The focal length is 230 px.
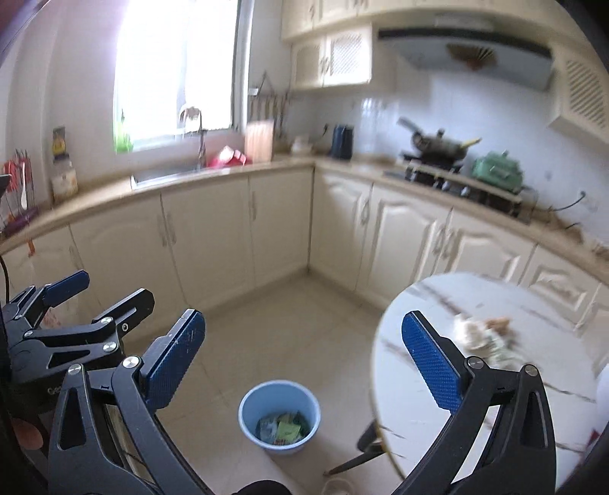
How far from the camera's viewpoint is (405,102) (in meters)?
1.218

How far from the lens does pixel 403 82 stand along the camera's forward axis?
1.170m

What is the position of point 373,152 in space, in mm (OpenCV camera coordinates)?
(506, -651, 1519)

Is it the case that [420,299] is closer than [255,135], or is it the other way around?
[420,299]

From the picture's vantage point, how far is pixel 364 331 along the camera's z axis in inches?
43.87

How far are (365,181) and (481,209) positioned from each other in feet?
1.776

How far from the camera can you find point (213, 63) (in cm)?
120.0

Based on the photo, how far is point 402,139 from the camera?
1.327 meters

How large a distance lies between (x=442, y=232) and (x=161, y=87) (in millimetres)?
1772

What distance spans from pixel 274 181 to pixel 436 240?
0.792 m

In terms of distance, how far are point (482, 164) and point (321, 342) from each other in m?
1.066

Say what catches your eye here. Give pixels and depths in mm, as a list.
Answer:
- round white marble-look table [397,379]: 238 mm

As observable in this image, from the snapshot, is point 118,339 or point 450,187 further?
point 450,187

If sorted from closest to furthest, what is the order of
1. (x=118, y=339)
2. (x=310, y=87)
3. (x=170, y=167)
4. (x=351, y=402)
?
(x=118, y=339) < (x=351, y=402) < (x=170, y=167) < (x=310, y=87)

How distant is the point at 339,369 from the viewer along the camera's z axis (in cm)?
90.7

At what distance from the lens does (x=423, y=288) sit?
0.405 meters

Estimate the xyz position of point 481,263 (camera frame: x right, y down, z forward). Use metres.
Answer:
(0.705, 0.072, 0.725)

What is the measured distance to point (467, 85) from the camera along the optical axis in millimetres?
872
